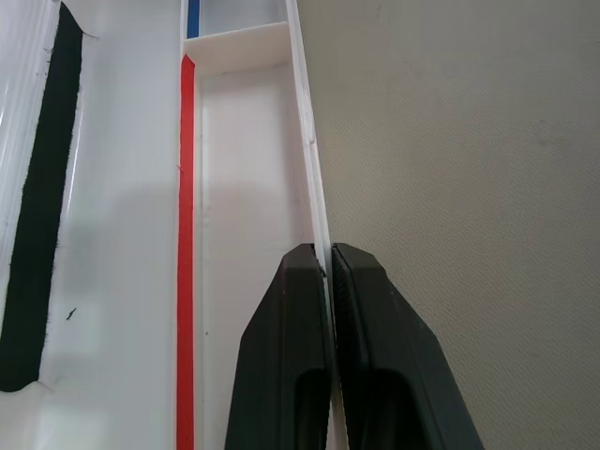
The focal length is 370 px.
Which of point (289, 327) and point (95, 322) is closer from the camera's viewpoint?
point (289, 327)

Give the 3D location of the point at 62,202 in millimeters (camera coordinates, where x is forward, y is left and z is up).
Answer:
(118, 76, 8)

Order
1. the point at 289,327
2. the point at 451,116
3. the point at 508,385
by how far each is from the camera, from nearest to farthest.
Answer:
the point at 289,327 < the point at 508,385 < the point at 451,116

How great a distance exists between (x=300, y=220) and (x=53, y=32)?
0.105 meters

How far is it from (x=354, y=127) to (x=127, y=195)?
7.7 centimetres

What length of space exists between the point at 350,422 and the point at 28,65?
13.6 cm

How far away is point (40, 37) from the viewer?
0.388 ft

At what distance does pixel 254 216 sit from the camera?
11.6cm

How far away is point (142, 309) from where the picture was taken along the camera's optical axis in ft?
0.345

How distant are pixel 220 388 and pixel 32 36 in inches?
4.84

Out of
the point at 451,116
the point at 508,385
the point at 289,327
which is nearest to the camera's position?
the point at 289,327

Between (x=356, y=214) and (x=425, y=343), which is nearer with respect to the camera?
(x=425, y=343)

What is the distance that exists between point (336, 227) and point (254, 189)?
3.0cm

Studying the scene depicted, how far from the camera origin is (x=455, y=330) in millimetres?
97

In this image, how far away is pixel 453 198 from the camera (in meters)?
0.109

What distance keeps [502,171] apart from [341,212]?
5.0 centimetres

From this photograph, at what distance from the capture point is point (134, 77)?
13.4cm

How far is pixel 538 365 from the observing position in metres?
0.091

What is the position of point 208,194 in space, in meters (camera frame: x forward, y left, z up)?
(0.120, 0.029, 0.011)

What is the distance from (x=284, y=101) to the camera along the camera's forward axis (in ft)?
0.420

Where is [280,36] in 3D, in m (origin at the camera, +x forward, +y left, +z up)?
(0.125, 0.006, 0.066)

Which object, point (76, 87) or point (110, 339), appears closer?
point (110, 339)

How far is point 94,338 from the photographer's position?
0.340 feet
